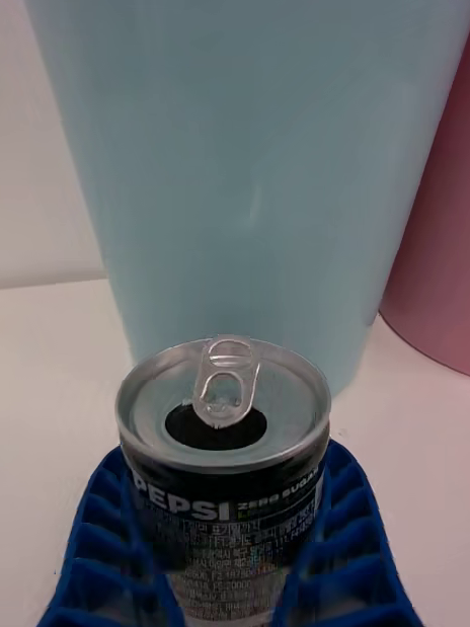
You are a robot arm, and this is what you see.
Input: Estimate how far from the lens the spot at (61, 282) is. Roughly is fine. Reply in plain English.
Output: The spot at (61, 282) sits 312 mm from the camera.
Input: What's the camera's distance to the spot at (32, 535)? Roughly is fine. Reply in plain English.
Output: The estimated depth of the spot at (32, 535) from the camera is 169 mm.
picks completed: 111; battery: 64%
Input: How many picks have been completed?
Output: 111 picks have been completed.
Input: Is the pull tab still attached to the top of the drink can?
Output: Yes, the pull tab is still attached.
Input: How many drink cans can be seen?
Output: There is one drink can.
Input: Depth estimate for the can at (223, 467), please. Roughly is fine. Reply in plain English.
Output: The depth of the can at (223, 467) is 84 mm.
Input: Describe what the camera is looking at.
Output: An opened Pepsi Zero Sugar can stands between the dark blue fingers of a gripper on a white surface. A large light blue container is right behind it, and part of a pink one shows at the right edge.
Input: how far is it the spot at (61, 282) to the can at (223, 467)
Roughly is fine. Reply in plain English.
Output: The 3D distance between the spot at (61, 282) and the can at (223, 467) comes to 270 mm.
